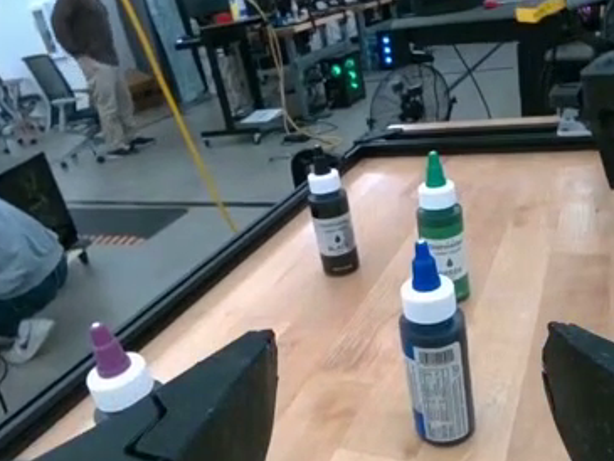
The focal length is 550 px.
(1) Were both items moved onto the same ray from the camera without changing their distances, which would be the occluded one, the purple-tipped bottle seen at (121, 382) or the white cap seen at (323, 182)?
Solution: the white cap
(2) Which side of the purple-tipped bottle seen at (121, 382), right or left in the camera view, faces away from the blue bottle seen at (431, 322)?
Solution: left
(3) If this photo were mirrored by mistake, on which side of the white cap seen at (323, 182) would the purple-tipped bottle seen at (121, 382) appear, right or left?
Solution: right
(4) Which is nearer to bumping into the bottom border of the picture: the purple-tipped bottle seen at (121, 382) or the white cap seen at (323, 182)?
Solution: the purple-tipped bottle
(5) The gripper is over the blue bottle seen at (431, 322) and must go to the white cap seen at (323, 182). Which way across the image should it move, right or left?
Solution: left
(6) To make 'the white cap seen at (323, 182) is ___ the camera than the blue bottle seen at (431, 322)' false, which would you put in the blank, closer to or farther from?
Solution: closer to
